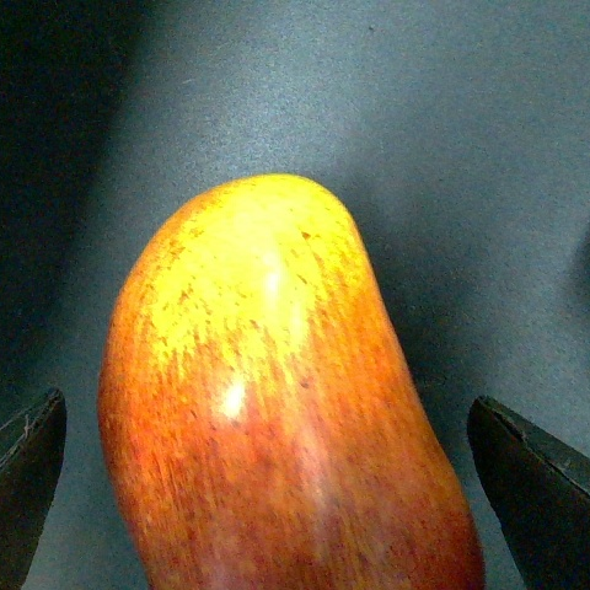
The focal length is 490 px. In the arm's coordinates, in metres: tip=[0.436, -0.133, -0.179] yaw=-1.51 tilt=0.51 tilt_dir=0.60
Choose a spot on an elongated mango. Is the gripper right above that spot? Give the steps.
Elongated mango: pixel (264, 368)
Going straight down, the gripper lands at: (264, 410)
Offset right in the image ≈ 0.005 m
Offset up in the image ≈ 0.016 m
Image right, in the arm's axes = (cos(yaw), sin(yaw)) = (cos(-1.51), sin(-1.51)) = (0.061, -0.998)
Image up, in the arm's axes = (-sin(yaw), cos(yaw)) = (0.998, 0.061)
Move = offset right × image right + offset up × image up = 0.005 × (0.061, -0.998) + 0.016 × (0.998, 0.061) = (0.016, -0.004) m
New position = tip + move = (0.436, -0.133) + (0.016, -0.004) = (0.452, -0.137) m
Length of the move = √(0.016² + (-0.004)²) = 0.016 m
Lined up (within 0.02 m)? 0.016 < 0.02, so yes
